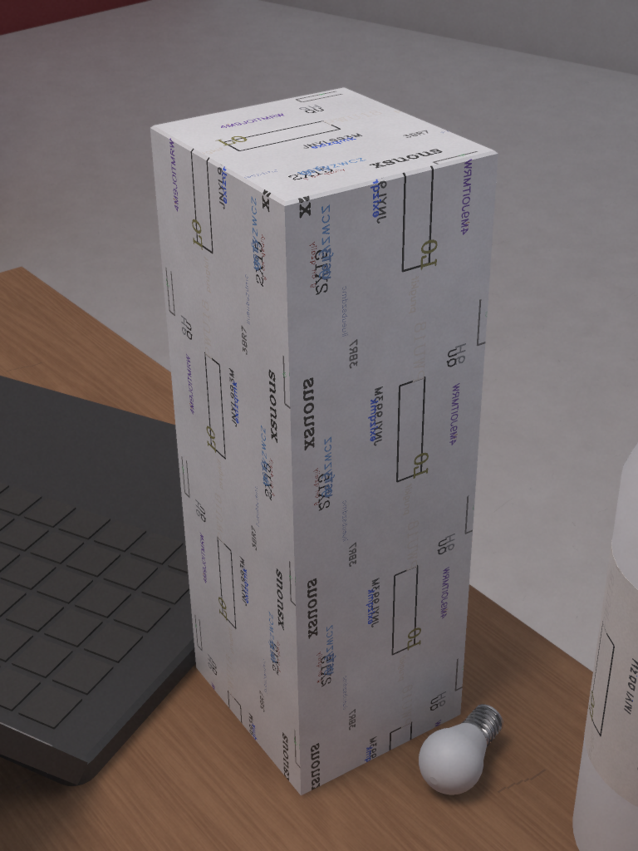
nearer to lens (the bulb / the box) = The box.
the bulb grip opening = 1.9 cm.
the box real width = 10.4 cm.
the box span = 22.6 cm.
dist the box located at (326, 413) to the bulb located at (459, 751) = 13.5 cm.
